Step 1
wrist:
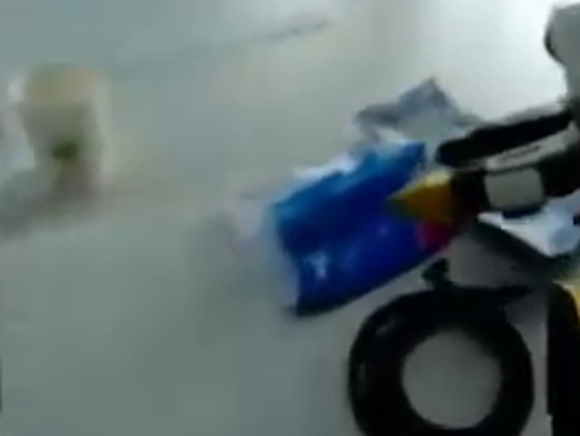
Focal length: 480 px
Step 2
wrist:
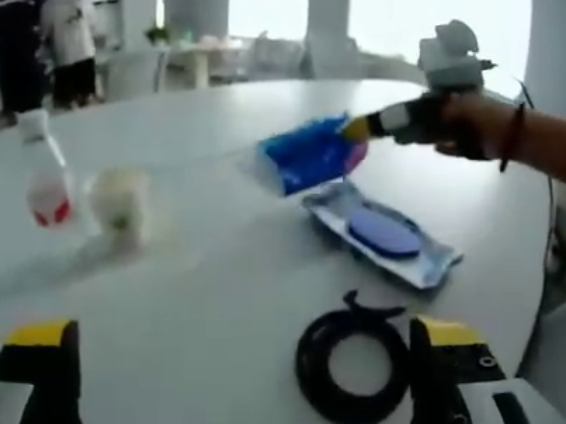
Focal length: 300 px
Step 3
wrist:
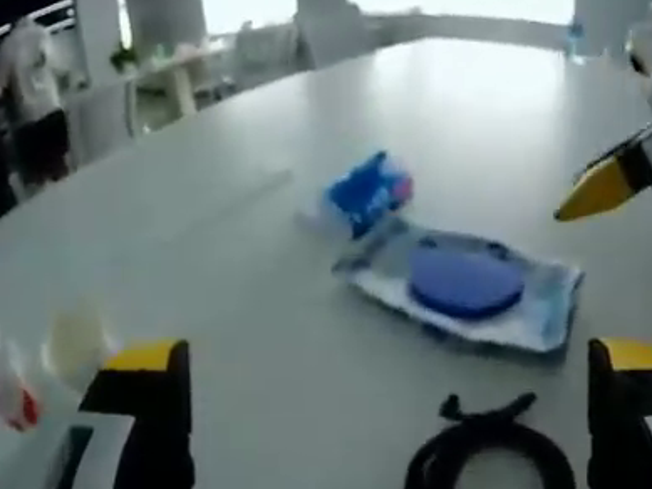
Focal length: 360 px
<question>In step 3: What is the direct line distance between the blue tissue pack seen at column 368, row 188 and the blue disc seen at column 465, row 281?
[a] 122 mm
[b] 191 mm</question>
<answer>b</answer>
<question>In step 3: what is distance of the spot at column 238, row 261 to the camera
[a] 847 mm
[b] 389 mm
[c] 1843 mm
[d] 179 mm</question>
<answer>b</answer>
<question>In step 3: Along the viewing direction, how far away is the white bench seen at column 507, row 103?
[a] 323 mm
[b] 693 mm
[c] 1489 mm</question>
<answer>b</answer>
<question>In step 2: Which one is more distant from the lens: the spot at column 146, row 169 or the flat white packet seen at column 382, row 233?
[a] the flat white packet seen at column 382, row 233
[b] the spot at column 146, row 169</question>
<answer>b</answer>
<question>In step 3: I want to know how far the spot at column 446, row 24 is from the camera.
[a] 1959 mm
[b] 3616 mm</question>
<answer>a</answer>
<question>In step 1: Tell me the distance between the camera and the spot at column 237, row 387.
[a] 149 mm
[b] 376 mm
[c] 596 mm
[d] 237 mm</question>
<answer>d</answer>
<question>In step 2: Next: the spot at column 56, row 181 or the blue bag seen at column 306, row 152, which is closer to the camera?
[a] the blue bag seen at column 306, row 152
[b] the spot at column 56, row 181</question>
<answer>b</answer>
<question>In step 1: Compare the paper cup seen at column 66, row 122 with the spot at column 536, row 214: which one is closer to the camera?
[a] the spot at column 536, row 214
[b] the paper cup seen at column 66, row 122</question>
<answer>b</answer>
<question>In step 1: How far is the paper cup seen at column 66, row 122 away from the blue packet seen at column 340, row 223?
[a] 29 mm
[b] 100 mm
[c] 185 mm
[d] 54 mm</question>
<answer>c</answer>
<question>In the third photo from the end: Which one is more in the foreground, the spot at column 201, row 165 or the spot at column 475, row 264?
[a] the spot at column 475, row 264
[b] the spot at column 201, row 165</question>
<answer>a</answer>
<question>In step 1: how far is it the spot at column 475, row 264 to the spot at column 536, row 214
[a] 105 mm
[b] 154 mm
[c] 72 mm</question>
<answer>c</answer>
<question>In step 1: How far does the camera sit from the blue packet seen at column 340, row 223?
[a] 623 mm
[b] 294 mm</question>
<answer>b</answer>
